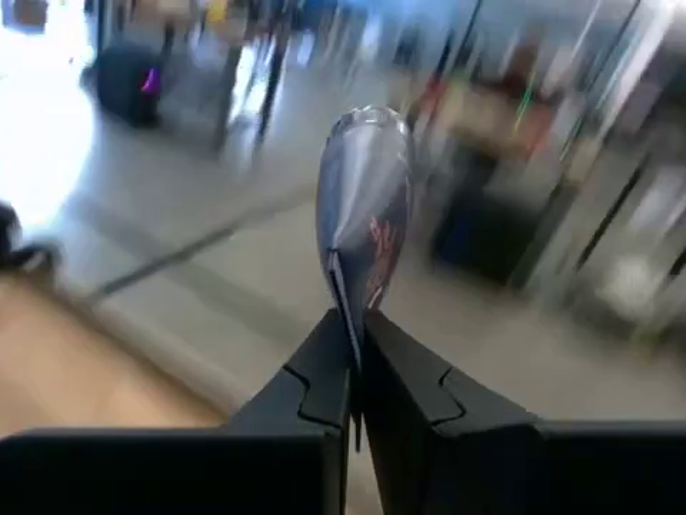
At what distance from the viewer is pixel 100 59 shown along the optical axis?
3.328 metres

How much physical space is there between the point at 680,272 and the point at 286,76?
3112mm

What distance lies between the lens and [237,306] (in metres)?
2.165

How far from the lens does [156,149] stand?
10.811ft

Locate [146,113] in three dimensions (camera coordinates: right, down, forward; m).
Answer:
(-1.491, -1.088, 3.444)

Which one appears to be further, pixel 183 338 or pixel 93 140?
pixel 93 140

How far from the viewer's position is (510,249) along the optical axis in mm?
2756

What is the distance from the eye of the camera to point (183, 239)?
2.494 metres

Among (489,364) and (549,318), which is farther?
(549,318)

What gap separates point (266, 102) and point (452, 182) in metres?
1.646

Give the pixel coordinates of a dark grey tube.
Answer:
(362, 186)

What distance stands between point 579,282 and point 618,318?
12.27 inches

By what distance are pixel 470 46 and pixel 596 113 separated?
995 mm

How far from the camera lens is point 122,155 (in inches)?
121.13

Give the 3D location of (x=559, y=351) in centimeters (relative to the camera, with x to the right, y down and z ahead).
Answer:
(113.9, 49.4, 251.0)

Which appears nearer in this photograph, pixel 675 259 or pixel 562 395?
pixel 562 395

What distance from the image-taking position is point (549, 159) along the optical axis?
293.2 cm

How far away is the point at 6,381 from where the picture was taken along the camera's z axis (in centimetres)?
51.0
